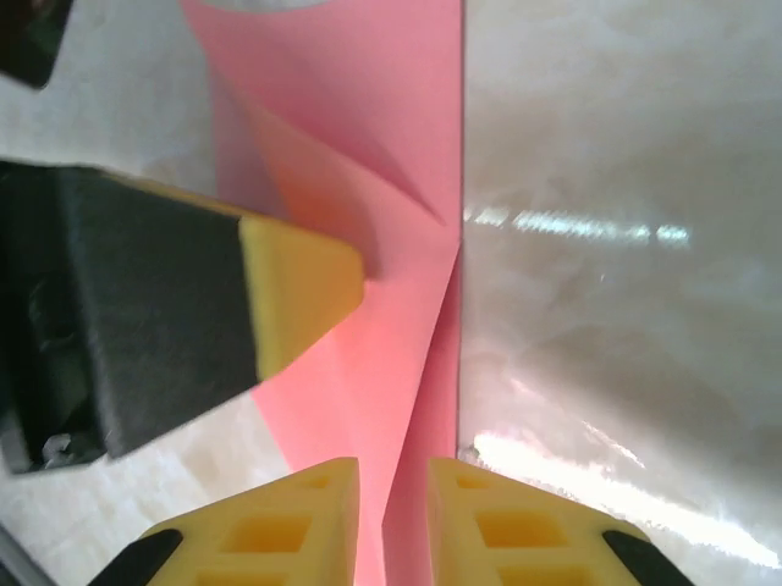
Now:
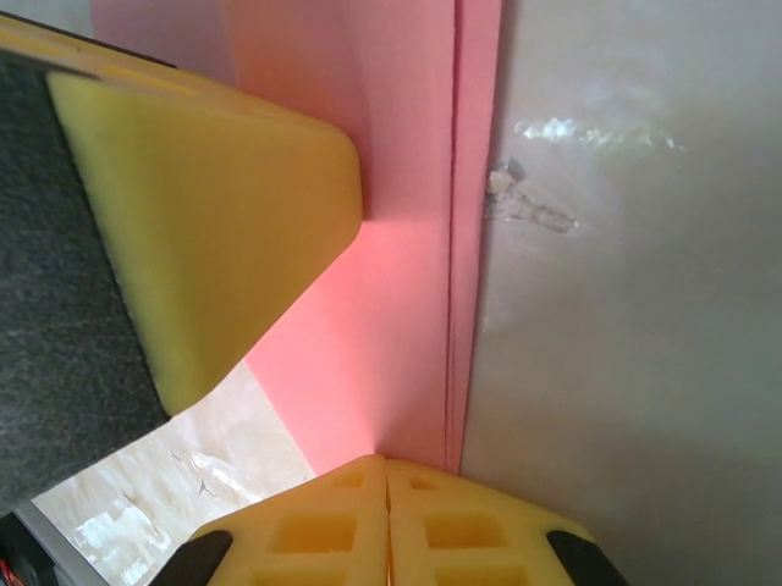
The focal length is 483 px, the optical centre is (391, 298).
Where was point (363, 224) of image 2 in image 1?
moved
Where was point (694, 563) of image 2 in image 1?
out of view
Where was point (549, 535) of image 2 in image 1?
on the gripper
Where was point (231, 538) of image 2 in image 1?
on the gripper
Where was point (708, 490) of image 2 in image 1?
out of view
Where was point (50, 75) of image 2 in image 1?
on the gripper
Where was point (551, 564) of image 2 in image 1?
on the gripper
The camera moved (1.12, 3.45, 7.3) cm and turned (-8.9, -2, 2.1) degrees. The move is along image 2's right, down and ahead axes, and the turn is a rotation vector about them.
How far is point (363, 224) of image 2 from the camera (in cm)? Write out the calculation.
Same point in image 1: it moved, so can't triangulate
Estimated depth ≈ 7.4 cm
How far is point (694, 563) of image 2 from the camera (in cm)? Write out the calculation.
Same point in image 1: out of view, so can't triangulate
Estimated depth ≈ 6.0 cm
